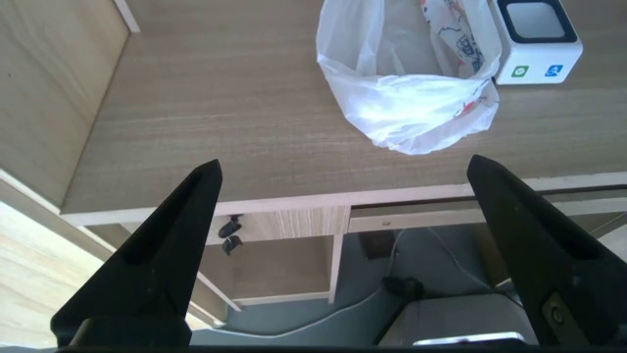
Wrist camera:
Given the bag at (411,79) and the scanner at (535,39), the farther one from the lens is the scanner.
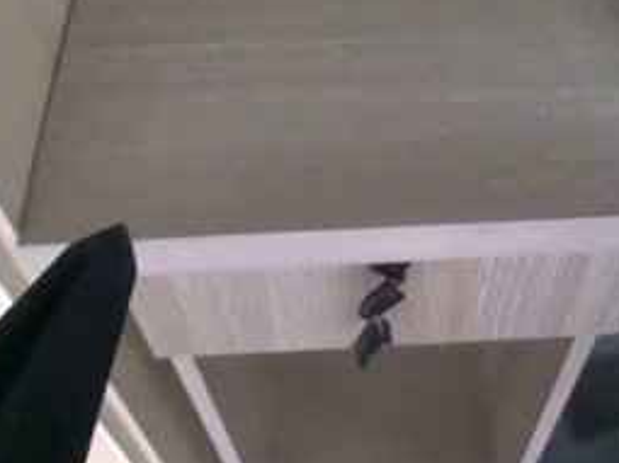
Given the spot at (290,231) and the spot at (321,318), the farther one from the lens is the spot at (321,318).
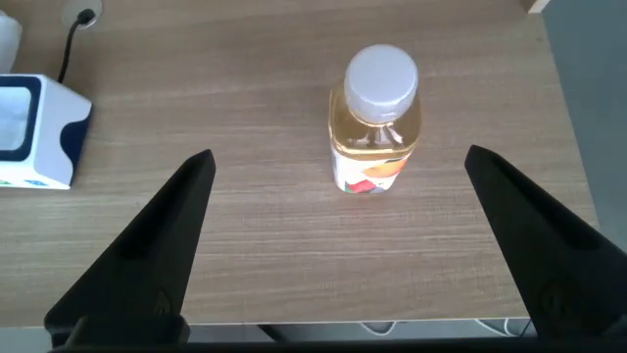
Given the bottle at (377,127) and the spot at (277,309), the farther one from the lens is the spot at (277,309).
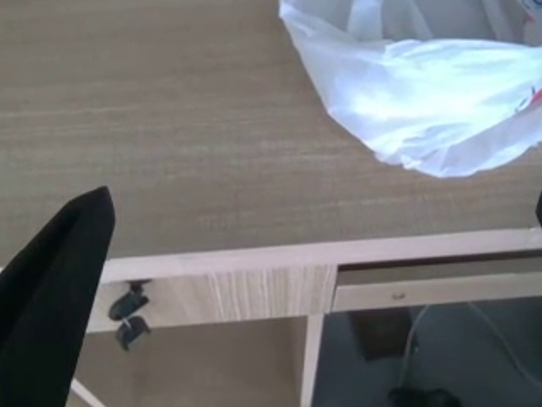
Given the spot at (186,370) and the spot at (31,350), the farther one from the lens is the spot at (186,370).
